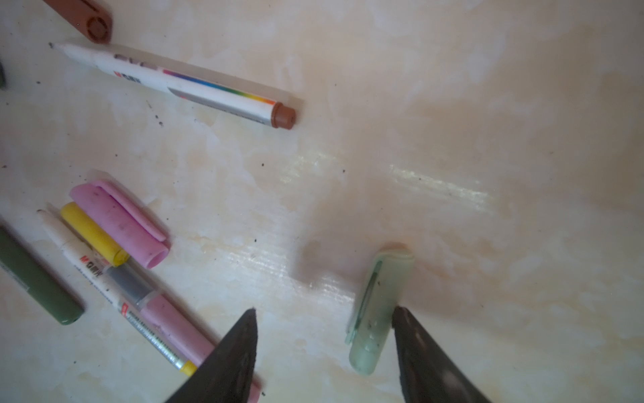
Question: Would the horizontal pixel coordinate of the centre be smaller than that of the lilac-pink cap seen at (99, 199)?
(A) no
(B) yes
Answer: (A) no

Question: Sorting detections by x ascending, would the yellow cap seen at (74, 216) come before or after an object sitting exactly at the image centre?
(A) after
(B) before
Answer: (B) before

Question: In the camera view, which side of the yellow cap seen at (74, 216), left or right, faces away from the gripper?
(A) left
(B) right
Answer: (A) left

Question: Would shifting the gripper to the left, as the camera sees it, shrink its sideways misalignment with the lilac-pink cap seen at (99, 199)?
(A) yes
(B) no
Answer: (A) yes

